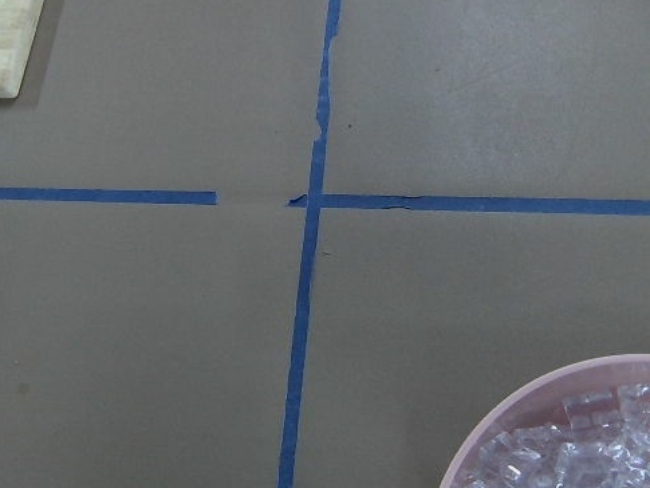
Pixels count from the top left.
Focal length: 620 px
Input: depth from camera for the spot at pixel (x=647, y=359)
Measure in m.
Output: 0.278
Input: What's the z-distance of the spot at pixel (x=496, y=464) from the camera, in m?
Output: 0.316
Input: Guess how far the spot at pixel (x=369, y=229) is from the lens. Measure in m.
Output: 0.421
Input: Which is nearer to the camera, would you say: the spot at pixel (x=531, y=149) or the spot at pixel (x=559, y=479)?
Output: spot at pixel (x=559, y=479)
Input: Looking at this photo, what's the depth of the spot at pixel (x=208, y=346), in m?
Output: 0.418
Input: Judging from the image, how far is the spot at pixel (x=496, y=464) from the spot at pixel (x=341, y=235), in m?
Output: 0.176
